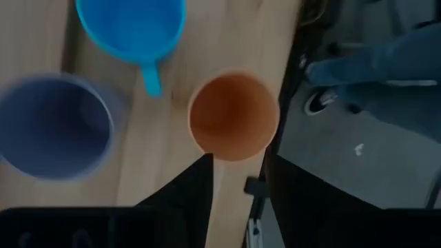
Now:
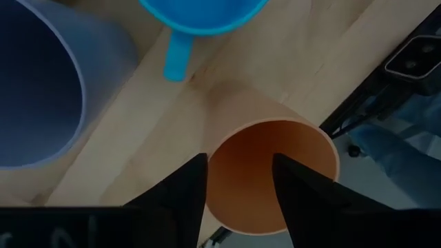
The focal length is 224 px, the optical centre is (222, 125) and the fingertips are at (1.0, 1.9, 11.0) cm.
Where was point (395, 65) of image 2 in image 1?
[304, 18]
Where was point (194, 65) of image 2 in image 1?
[169, 87]
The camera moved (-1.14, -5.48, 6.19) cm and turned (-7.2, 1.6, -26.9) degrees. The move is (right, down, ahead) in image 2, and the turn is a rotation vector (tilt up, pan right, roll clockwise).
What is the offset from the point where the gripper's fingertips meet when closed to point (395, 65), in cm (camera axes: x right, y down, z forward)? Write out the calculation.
In image 1: (304, 18)
Lens distortion: small
Corrected for the turn = (304, 18) rotated by (7.2, -1.6, 26.9) degrees = (349, 35)
Shift in x = 349 - 395 = -46 px
Pixels from centre = 349 - 222 = 127 px
Depth = (focal length · move right - pixels from centre · move ahead) / shift = (224 · (-1.14) - 127 · 6.19) / (-46) = (-255.36 - 786.13) / (-46) = -1041.49 / (-46) = 22.6 cm
Right of the camera ≈ 17.7 cm
Down from the camera ≈ -6.2 cm
Offset = (right, down, depth) - fingertips = (17.7, -6.2, 22.6) - (1.0, 1.9, 11.0) = (16.7, -8.1, 11.6) cm
Between the fingers? no
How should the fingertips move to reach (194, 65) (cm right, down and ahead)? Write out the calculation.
In image 1: (169, 87)
Lens distortion: small
Corrected for the turn = (169, 87) rotated by (7.2, -1.6, 26.9) degrees = (191, 35)
Shift in y = 35 - 65 = -30 px
Pixels from centre = 35 - 125 = -90 px
Depth = (focal length · move down - pixels from centre · move ahead) / shift = (224 · (-5.48) - (-90) · 6.19) / (-30) = (-1227.52 - (-557.1)) / (-30) = -670.42 / (-30) = 22.3 cm
Right of the camera = (x - centre x) · depth / focal length = (194 - 222) · 22.3 / 224 = -2.8 cm
Down from the camera = (y - centre y) · depth / focal length = (65 - 125) · 22.3 / 224 = -6.0 cm
Offset = (right, down, depth) - fingertips = (-2.8, -6.0, 22.3) - (1.0, 1.9, 11.0) = (-3.8, -7.9, 11.3) cm
Between the fingers? no
